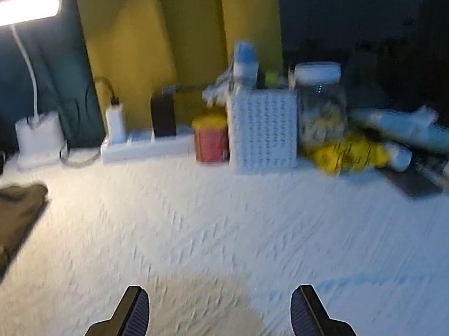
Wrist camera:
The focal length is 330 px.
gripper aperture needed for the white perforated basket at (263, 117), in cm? 9.8 centimeters
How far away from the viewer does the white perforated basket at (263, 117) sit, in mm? 439 millimeters
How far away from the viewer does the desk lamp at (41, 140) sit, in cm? 54.7 centimeters
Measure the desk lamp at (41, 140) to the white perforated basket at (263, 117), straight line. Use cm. 41.0 centimeters
